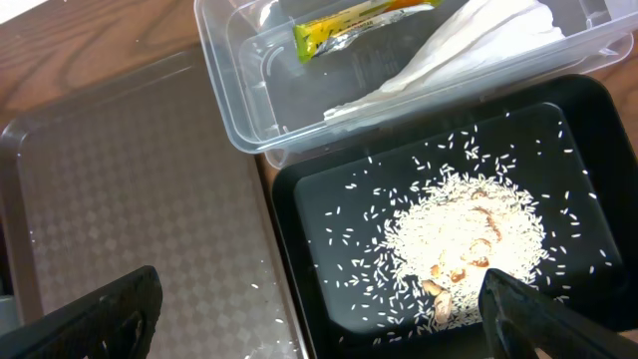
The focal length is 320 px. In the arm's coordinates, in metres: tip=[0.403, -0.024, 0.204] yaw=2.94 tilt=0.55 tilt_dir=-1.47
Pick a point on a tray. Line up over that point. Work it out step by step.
Tray: at (565, 105)
Where the gripper would land: (356, 236)
Gap right in the picture ≈ 0.178 m
Gap up in the picture ≈ 0.114 m
Picture right, in the arm's axes = (cos(yaw), sin(yaw)) = (cos(2.94), sin(2.94)) = (-0.980, 0.200)
Picture up, in the arm's axes = (-sin(yaw), cos(yaw)) = (-0.200, -0.980)
Move = gap right × picture right + gap up × picture up = 0.178 × (-0.980, 0.200) + 0.114 × (-0.200, -0.980) = (-0.197, -0.076) m
Goal = tip + move = (0.403, -0.024) + (-0.197, -0.076) = (0.206, -0.100) m
Distance to move = √((-0.197)² + (-0.076)²) = 0.211 m
Lined up before moving (within 0.02 m)? 0.211 ≥ 0.02, so no
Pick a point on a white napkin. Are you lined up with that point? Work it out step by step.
White napkin: at (494, 29)
Where the gripper would land: (356, 236)
Gap right in the picture ≈ 0.120 m
Gap up in the picture ≈ 0.180 m
Picture right, in the arm's axes = (cos(yaw), sin(yaw)) = (cos(2.94), sin(2.94)) = (-0.980, 0.200)
Picture up, in the arm's axes = (-sin(yaw), cos(yaw)) = (-0.200, -0.980)
Move = gap right × picture right + gap up × picture up = 0.120 × (-0.980, 0.200) + 0.180 × (-0.200, -0.980) = (-0.154, -0.152) m
Goal = tip + move = (0.403, -0.024) + (-0.154, -0.152) = (0.249, -0.176) m
Distance to move = √((-0.154)² + (-0.152)²) = 0.216 m
Lined up (within 0.02 m)? 0.216 ≥ 0.02, so no
